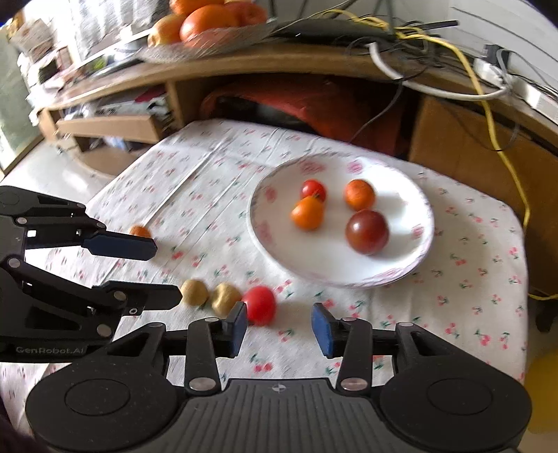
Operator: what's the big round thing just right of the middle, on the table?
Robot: a white bowl
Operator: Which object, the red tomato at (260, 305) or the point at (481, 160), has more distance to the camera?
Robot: point at (481, 160)
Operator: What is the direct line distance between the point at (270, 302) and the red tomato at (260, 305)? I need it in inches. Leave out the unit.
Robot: 0.3
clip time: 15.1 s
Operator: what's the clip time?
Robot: 15.1 s
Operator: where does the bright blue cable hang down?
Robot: it's yellow, not blue, and hangs on the right
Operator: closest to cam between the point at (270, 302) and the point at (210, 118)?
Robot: point at (270, 302)
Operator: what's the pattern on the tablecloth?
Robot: small pinkish floral print
